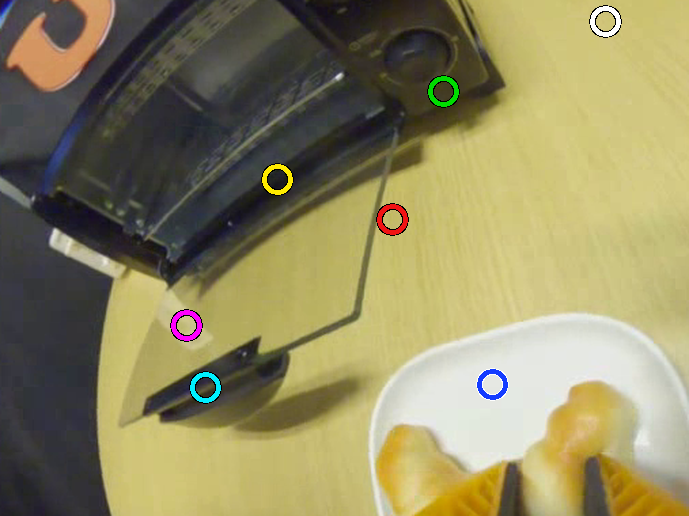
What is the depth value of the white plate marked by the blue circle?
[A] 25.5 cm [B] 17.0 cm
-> B
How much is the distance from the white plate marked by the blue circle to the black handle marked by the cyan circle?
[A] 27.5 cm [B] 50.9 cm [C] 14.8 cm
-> C
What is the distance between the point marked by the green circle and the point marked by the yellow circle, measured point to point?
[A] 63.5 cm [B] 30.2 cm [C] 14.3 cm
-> C
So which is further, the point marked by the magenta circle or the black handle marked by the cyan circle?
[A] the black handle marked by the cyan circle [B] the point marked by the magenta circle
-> B
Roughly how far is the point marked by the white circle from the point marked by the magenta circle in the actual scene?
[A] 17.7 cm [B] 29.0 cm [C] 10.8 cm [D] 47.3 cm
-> D
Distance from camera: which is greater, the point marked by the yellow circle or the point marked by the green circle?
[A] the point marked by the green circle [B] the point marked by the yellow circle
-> B
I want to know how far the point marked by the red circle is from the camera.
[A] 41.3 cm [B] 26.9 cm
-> B
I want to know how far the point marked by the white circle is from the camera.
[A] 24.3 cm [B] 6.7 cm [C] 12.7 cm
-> A
